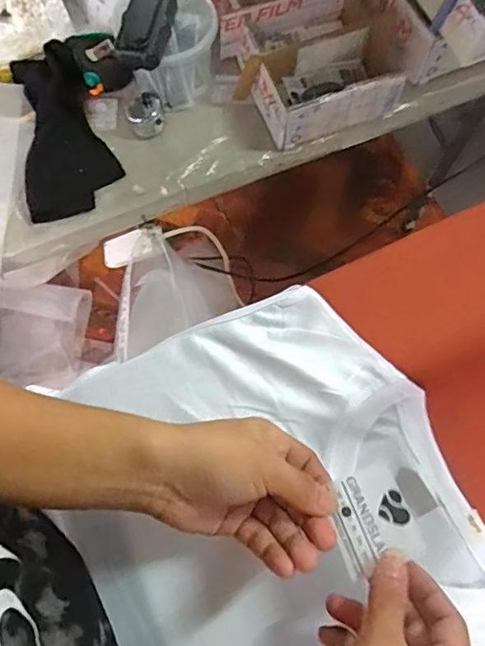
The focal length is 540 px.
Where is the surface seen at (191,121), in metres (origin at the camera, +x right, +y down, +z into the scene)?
(-0.065, -0.259, 0.683)

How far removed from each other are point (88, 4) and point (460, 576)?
781mm

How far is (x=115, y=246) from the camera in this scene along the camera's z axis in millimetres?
799

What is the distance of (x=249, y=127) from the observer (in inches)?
26.77

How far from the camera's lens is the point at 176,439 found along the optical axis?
33.2cm

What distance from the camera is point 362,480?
0.374 m

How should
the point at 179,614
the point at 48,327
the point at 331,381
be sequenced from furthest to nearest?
the point at 48,327, the point at 331,381, the point at 179,614

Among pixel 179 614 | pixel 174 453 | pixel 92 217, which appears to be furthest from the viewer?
pixel 92 217

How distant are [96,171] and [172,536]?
17.38 inches

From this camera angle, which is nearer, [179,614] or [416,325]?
[179,614]

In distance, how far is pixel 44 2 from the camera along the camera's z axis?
0.653 meters

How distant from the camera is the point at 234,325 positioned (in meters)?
0.458

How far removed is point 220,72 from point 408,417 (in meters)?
0.532

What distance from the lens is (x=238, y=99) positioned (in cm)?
68.8

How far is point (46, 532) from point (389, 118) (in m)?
0.616

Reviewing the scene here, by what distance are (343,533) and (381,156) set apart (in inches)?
51.35

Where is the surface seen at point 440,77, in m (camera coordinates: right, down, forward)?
(0.261, -0.323, 0.698)

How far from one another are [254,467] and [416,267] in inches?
9.73

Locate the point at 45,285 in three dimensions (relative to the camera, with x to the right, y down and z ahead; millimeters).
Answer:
(-515, -98, 1416)

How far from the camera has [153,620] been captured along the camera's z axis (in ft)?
1.302

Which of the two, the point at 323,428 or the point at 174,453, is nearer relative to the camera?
the point at 174,453

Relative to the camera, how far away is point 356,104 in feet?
2.074

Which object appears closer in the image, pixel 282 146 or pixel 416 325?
pixel 416 325
